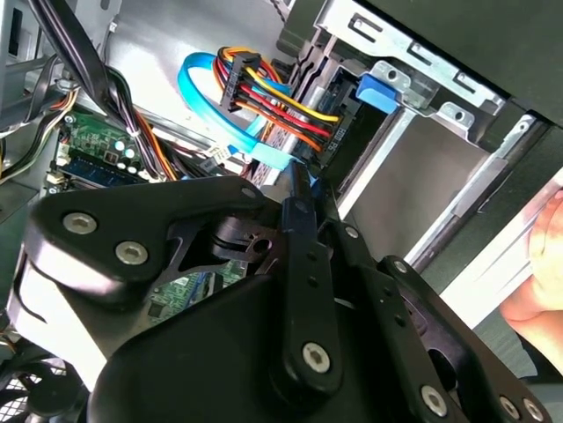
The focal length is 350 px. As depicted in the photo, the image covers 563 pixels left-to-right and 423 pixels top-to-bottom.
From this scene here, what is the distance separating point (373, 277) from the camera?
0.319ft

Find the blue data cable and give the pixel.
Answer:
(199, 105)

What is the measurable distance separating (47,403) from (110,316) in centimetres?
31.9

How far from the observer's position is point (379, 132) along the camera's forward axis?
158mm

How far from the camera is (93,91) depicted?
188mm

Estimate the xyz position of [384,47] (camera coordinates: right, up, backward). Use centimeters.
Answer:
(3.8, 5.9, -12.5)

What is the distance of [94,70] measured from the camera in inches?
6.82

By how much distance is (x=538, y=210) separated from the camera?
36.5 cm

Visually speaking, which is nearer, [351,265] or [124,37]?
[351,265]

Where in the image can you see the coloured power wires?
[281,100]

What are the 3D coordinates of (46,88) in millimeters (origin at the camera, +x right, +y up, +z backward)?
(-143, 73, -210)

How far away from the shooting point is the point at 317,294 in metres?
0.08

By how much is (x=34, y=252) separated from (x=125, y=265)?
18 millimetres

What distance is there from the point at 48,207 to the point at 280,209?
0.226 ft

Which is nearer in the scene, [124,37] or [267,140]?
[267,140]

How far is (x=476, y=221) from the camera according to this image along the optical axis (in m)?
0.16

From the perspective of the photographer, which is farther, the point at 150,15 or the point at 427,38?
the point at 150,15

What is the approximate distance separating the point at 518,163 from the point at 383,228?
0.11 meters

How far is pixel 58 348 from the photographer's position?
7.3 cm
